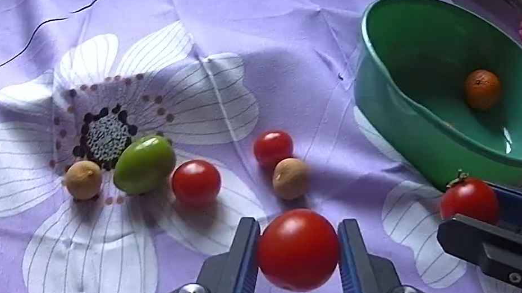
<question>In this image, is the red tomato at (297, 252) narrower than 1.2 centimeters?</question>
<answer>no</answer>
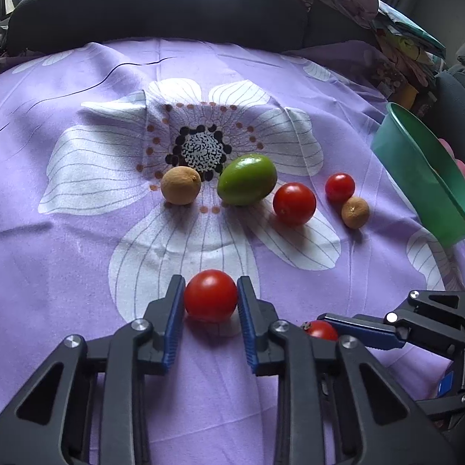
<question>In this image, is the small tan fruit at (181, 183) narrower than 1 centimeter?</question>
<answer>no</answer>
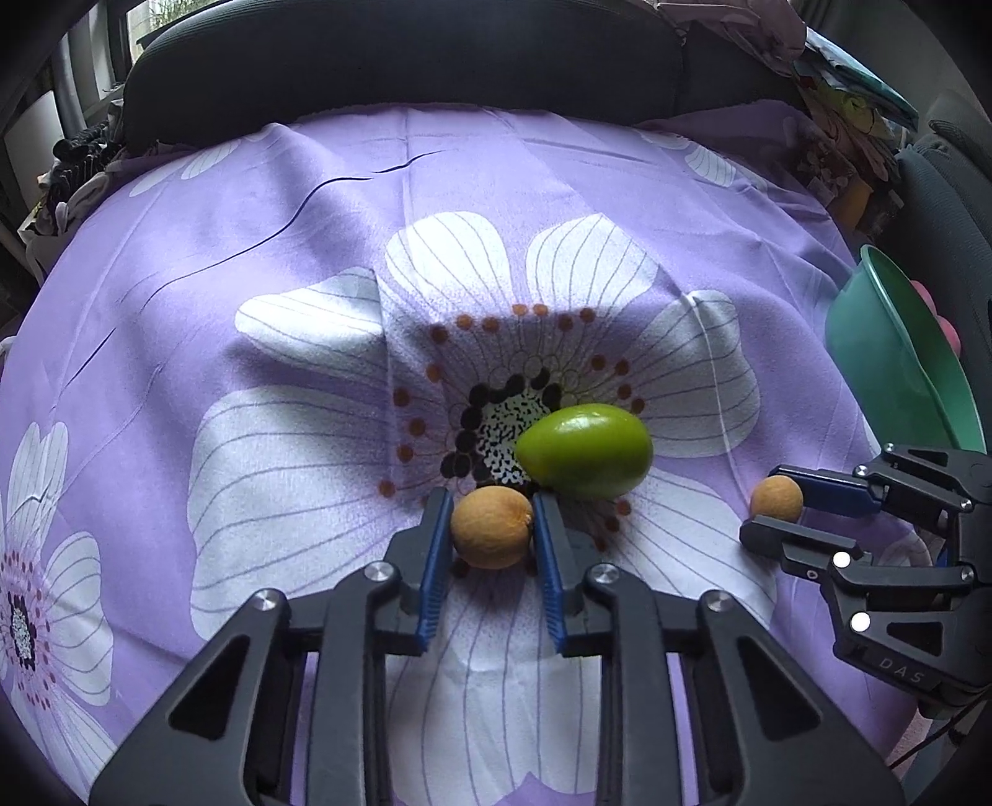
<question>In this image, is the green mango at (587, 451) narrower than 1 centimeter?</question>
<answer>no</answer>
